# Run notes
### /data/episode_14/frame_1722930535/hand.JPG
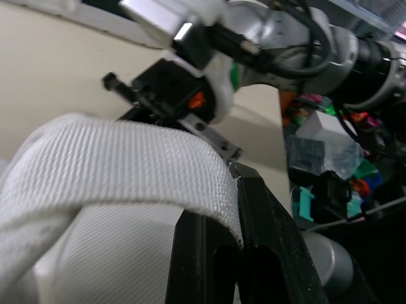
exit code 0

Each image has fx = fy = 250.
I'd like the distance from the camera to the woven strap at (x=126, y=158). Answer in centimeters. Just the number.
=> 5.6
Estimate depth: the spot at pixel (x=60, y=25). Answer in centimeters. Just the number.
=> 26.9
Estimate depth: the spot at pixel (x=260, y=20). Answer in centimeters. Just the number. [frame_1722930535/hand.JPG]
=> 18.8
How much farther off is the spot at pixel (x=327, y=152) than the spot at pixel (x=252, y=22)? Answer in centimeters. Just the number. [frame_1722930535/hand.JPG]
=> 100.1
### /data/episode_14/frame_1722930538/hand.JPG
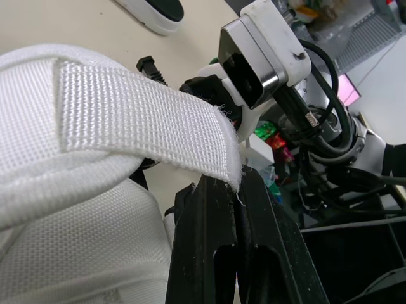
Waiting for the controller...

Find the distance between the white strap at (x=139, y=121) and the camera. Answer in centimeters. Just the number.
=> 6.5
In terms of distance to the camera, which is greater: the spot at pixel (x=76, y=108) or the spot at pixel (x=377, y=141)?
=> spot at pixel (x=377, y=141)
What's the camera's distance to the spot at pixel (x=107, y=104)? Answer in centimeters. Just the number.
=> 6.3
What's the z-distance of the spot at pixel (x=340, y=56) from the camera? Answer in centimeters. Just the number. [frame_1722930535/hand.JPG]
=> 20.4
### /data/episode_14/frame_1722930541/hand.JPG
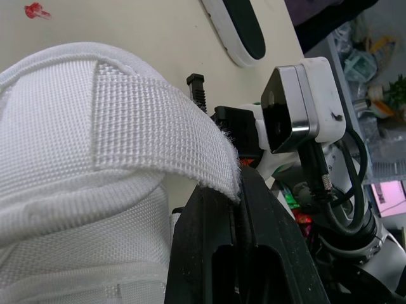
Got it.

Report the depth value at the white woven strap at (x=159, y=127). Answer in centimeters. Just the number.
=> 6.1
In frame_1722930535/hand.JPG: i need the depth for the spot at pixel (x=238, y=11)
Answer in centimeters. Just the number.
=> 18.8
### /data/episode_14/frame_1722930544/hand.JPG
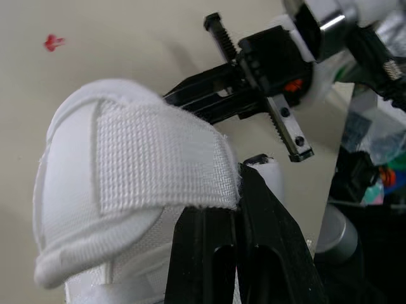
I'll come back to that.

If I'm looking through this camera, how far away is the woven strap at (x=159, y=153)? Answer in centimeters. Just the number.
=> 5.9
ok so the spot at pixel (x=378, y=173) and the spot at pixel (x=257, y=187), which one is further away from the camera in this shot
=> spot at pixel (x=378, y=173)
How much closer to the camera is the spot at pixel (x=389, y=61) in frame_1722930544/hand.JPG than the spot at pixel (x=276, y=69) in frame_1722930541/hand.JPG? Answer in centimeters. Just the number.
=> 3.8
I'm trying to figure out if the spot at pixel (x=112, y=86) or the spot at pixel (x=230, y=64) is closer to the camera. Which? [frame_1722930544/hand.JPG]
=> spot at pixel (x=112, y=86)
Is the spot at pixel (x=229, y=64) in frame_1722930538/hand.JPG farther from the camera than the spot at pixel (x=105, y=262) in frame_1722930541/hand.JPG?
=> Yes
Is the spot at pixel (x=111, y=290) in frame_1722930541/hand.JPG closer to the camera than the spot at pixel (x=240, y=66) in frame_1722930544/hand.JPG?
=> Yes
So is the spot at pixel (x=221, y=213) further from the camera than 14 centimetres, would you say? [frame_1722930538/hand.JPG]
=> No
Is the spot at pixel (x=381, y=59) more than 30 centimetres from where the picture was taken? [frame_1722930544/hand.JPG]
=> No
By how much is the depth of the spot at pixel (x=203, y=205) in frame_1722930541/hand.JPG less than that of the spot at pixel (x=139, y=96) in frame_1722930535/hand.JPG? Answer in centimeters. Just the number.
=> 8.6
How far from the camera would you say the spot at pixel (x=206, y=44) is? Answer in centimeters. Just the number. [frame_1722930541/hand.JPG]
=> 29.2
